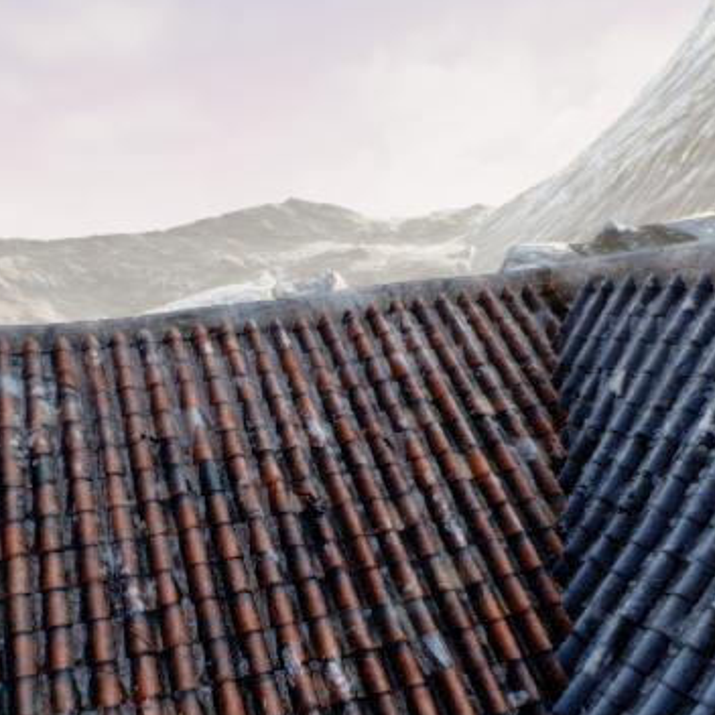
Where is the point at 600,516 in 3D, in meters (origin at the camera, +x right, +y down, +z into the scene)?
(1.34, 0.93, 3.86)

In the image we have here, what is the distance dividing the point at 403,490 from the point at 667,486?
4.41 ft

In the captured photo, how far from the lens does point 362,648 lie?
3.19m

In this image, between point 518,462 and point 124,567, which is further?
point 518,462

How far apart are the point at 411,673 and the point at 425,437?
61.6 inches

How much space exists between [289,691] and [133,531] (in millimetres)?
1209

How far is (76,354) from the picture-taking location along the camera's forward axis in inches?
164

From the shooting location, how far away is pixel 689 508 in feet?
11.2

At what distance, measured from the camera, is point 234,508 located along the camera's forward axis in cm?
363

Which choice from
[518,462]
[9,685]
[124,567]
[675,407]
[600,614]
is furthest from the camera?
[518,462]

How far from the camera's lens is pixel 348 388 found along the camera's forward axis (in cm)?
446

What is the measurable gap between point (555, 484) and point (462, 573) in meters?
0.91

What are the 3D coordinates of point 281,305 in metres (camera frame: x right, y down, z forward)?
(-0.57, -0.34, 4.77)

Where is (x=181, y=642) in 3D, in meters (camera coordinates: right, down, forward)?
(-0.87, 1.42, 2.97)

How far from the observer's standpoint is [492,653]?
11.1 feet

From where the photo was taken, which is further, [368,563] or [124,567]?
[368,563]

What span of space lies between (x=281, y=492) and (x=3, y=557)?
1.58 meters

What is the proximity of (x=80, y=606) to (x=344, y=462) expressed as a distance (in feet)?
5.88

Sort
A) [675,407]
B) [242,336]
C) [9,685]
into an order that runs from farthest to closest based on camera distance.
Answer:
[242,336] → [675,407] → [9,685]

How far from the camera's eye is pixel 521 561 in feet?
12.5

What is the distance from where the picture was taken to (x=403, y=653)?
3220 millimetres

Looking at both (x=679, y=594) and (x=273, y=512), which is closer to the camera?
(x=679, y=594)

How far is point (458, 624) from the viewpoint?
342 cm
